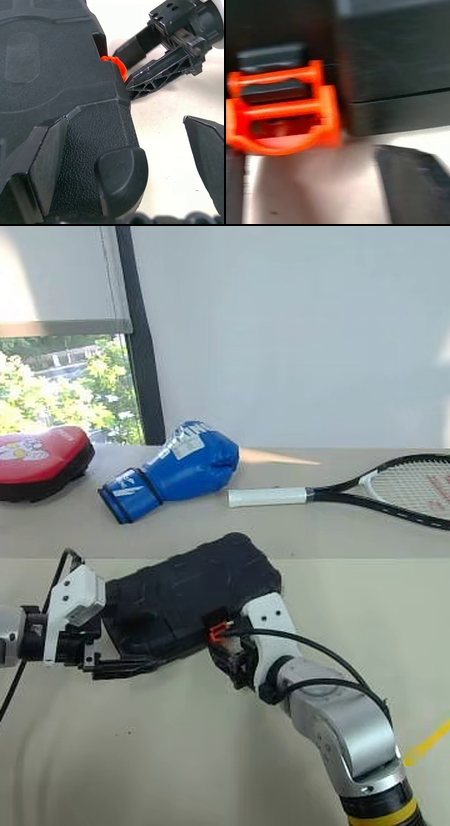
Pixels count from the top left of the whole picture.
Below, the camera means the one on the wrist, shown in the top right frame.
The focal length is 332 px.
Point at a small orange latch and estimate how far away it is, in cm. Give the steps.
Position in the image: (280, 108)
Endpoints: (272, 71), (285, 154)
Size in the image = sqrt((285 - 272)**2 + (154 - 71)**2) = 84 px
Physical size ~ 2.3 cm
Depth = focal length * physical size / size in the image = 332 * 2.3 / 84 = 9.1 cm
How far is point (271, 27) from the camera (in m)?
0.08
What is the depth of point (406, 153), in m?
0.09
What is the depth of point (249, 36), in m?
0.08
